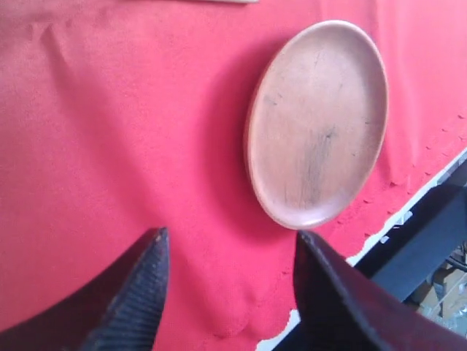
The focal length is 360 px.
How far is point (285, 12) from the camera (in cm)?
23.2
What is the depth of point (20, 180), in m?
0.162
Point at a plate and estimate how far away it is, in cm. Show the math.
Location: (319, 121)
Opposite edges: (283, 225), (350, 24)
Apparent size = sqrt((350 - 283)^2 + (225 - 24)^2) = 212 px
True size: about 14.8 cm
Depth = focal length * true size / apparent size = 360 * 14.8 / 212 = 25.1 cm
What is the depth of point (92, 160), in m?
0.180
